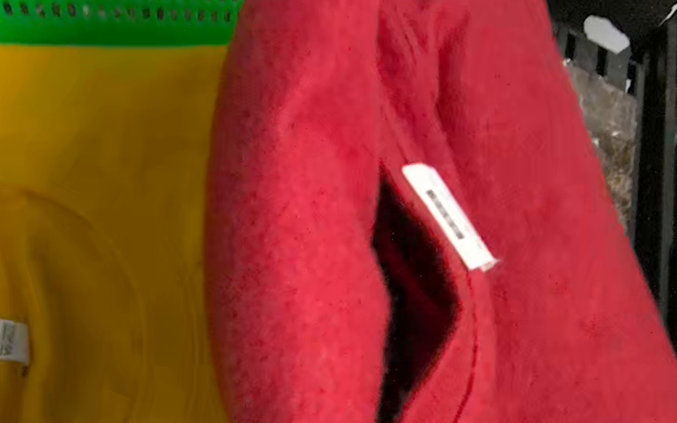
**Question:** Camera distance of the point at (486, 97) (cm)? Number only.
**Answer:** 18.2

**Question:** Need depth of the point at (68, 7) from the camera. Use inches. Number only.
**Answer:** 10.7

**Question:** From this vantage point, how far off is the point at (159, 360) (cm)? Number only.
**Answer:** 19.1

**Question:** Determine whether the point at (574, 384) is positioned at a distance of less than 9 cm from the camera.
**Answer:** no

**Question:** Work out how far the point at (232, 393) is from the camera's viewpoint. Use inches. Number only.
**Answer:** 3.2

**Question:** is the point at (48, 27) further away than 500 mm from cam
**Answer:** no

